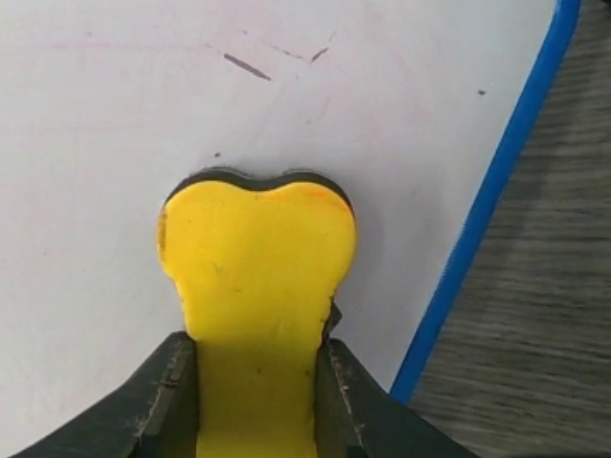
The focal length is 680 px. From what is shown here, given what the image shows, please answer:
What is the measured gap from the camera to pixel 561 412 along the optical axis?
164mm

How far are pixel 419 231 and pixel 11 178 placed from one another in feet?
0.297

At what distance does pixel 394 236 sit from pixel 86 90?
0.074 metres

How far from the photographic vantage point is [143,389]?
0.344 feet

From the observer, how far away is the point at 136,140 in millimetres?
145

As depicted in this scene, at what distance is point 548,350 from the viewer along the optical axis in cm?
17.0

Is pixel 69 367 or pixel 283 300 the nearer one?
pixel 283 300

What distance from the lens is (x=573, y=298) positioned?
0.169 meters

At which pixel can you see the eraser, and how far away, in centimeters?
[255,250], 12.8 centimeters

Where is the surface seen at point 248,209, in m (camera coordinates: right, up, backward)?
(-0.011, 0.004, -0.127)

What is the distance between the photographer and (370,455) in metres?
0.081

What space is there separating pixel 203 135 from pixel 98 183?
0.084ft

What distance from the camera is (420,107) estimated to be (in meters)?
0.147

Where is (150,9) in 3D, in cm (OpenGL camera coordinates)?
(-3.2, 4.5, -14.1)

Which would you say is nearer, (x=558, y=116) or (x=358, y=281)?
(x=358, y=281)

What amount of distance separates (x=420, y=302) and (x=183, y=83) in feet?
0.235

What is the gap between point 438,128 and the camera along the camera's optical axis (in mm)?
148
